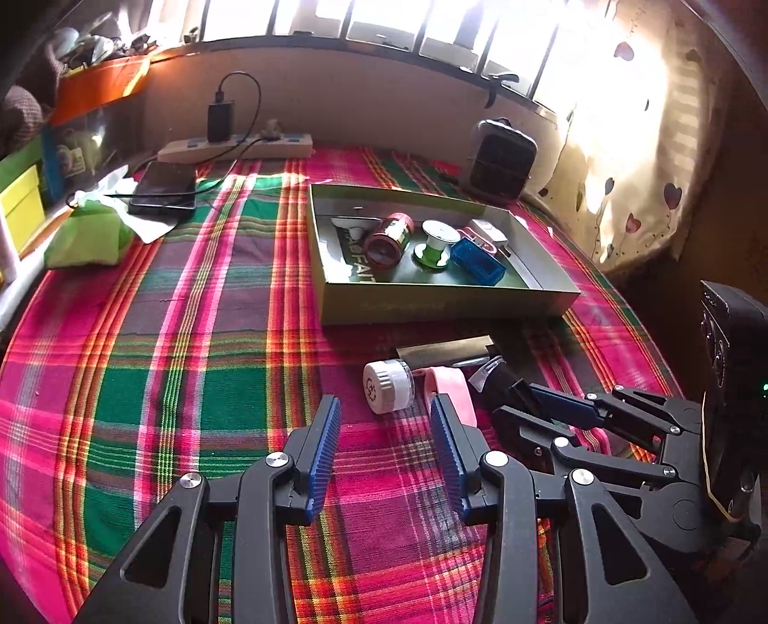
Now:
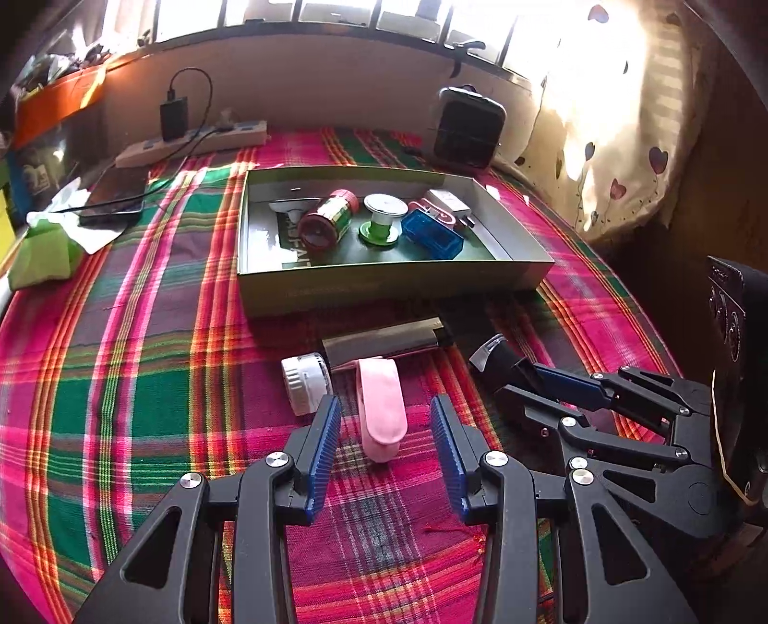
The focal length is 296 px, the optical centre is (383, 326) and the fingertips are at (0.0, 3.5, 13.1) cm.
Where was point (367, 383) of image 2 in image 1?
[440, 387]
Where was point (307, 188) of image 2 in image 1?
[367, 208]
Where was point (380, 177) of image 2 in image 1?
[429, 204]
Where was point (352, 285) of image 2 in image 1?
[414, 302]
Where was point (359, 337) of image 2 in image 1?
[427, 348]
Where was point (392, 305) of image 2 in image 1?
[446, 323]
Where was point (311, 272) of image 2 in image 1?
[384, 287]
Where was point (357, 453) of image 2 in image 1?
[427, 448]
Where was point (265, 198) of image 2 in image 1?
[327, 212]
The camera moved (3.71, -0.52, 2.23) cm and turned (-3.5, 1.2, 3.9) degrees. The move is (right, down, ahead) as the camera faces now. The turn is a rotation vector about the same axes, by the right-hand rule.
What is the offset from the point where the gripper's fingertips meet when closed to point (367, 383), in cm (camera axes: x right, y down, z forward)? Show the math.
In image 1: (440, 387)
Lens distortion: small
Corrected for the turn = (440, 387) rotated by (3.5, -1.2, -3.9) degrees = (436, 364)
Disparity in x = 436 - 367 = 69 px
Pixels from centre = 436 - 383 = 53 px
Depth = (focal length * move right - pixels from centre * move ahead) / disparity = (296 * 3.71 - 53 * 2.23) / 69 = (1098.16 - 118.19) / 69 = 979.97 / 69 = 14.2 cm
Right of the camera = (x - centre x) * depth / focal length = (367 - 383) * 14.2 / 296 = -0.8 cm
Down from the camera = (y - centre y) * depth / focal length = (383 - 326) * 14.2 / 296 = 2.7 cm
Offset = (right, down, depth) - fingertips = (-0.8, 2.7, 14.2) - (0.0, 3.5, 13.1) = (-0.8, -0.8, 1.1) cm
Would the fingertips close on that exact spot? maybe
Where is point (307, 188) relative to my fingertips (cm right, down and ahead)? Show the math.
In image 1: (367, 208)
Lens distortion: too large to triangulate
Depth by eye ≈ 24.9 cm
Right of the camera ≈ -7.0 cm
Down from the camera ≈ -12.8 cm
Offset = (right, down, depth) - fingertips = (-7.0, -12.8, 24.9) - (0.0, 3.5, 13.1) = (-7.0, -16.3, 11.8) cm
Would the fingertips close on that exact spot? no
